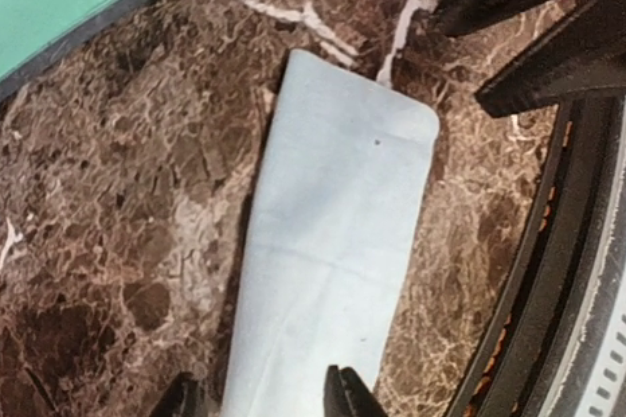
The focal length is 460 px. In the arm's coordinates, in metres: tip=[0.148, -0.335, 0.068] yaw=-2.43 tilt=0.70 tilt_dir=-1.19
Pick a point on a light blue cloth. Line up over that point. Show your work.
Light blue cloth: pixel (349, 149)
Spot straight below the gripper: (220, 344)
Gap right in the image ≈ 0.049 m
Gap up in the image ≈ 0.069 m
Image right, in the arm's axes = (cos(yaw), sin(yaw)) = (cos(-2.43), sin(-2.43)) = (-0.757, -0.653)
Image up, in the arm's axes = (-sin(yaw), cos(yaw)) = (0.653, -0.757)
Move = gap right × image right + gap up × image up = 0.049 × (-0.757, -0.653) + 0.069 × (0.653, -0.757) = (0.008, -0.084) m
New position = tip + move = (0.148, -0.335) + (0.008, -0.084) = (0.156, -0.419) m
Length of the move = √(0.008² + (-0.084)²) = 0.084 m
Lined up before moving (within 0.02 m)? 0.084 ≥ 0.02, so no
